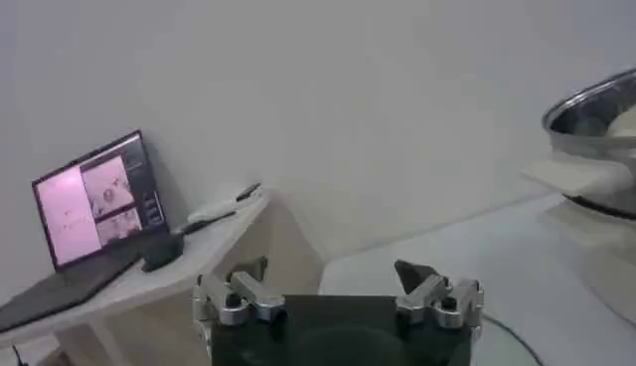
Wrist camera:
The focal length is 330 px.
### What's the depth of the point at column 581, row 158 in this frame, in mm? Leave out the unit.
295

### Depth reading at the point at column 565, row 332, in mm? Leave out the unit.
370

### Which of the point at column 172, row 47 and the point at column 160, row 269 is at the front, depth-wise?
point at column 160, row 269

### Is the point at column 548, row 169 or the point at column 537, row 136 the nearer one?
point at column 548, row 169

### Please report the distance between the lens and the point at column 327, row 139. Measure in mm. Leave out the unit.
700

### Give an estimate of the distance between the point at column 537, row 136 and the point at column 160, row 269. Measure in mm. Leave out the unit.
711

### need distance the point at column 581, row 158 to the point at column 565, row 332
Measure in mm. Leave out the unit.
211

